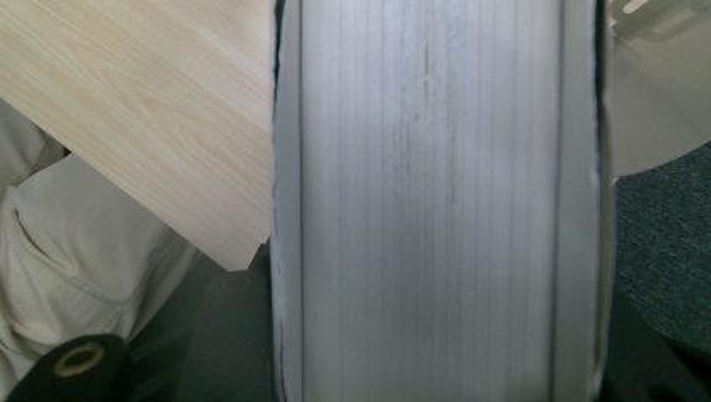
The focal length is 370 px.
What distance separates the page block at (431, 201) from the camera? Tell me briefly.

About 6.1 centimeters.

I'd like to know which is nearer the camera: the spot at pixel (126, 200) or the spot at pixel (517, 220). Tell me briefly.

The spot at pixel (517, 220) is closer to the camera.

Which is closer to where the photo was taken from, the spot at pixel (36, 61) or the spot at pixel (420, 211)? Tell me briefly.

Should be the spot at pixel (420, 211).

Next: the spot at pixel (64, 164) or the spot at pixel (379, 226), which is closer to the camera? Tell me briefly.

The spot at pixel (379, 226) is the nearer one.

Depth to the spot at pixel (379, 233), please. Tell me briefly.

The depth is 6.2 centimeters.

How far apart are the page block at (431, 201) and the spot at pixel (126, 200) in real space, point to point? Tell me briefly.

roughly 40.1 centimeters

